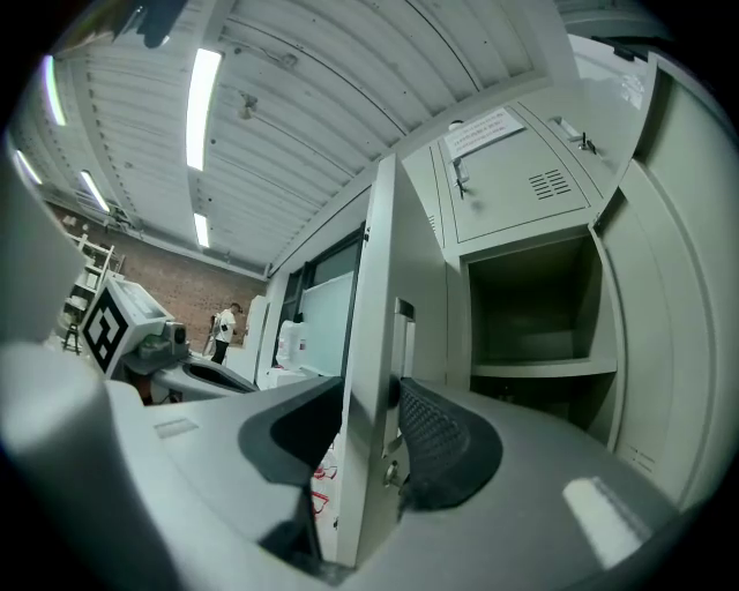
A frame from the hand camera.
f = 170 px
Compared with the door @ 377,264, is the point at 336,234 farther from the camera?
yes
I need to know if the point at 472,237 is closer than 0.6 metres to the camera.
yes
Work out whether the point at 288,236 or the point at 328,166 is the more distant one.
the point at 288,236
